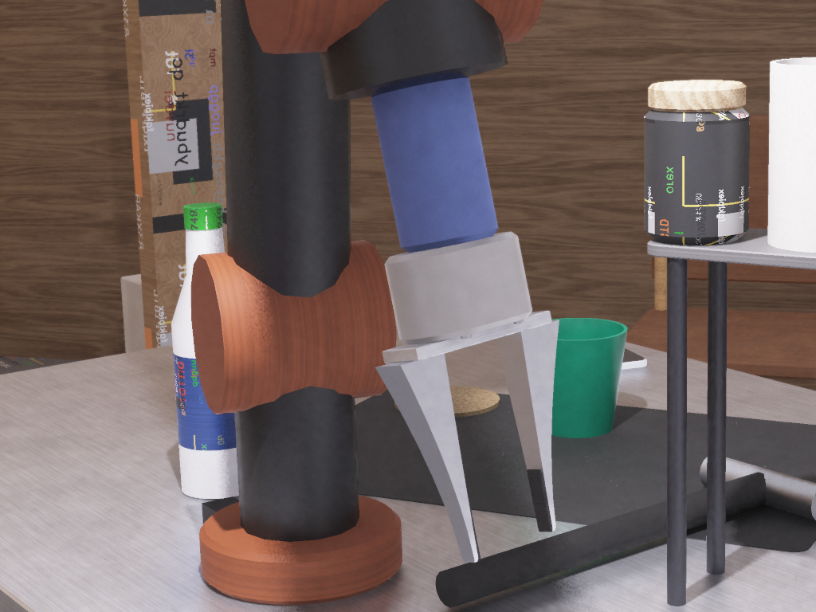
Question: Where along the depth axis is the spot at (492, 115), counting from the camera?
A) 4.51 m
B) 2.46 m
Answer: A

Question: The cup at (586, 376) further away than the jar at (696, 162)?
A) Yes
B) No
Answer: A

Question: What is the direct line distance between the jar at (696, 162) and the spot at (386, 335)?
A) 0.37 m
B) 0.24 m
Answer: B

